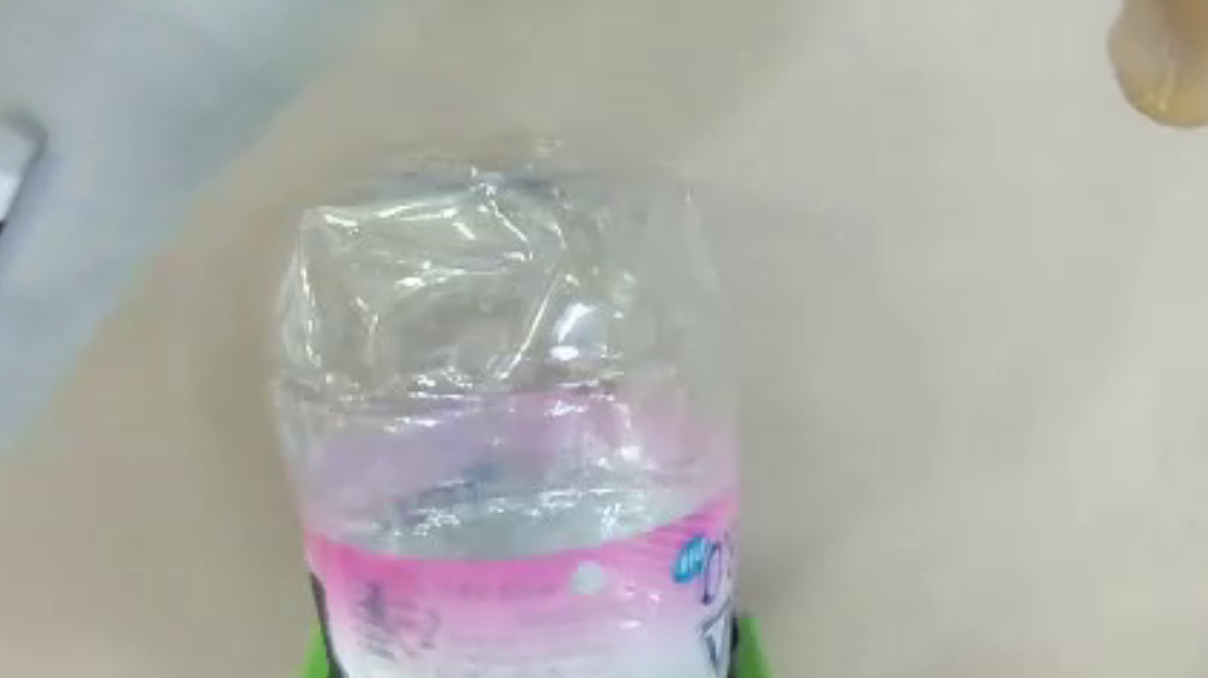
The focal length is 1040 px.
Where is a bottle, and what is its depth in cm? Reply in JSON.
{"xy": [505, 410], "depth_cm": 10.5}
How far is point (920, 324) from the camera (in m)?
0.149
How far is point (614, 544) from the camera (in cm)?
10.8
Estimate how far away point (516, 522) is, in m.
0.107
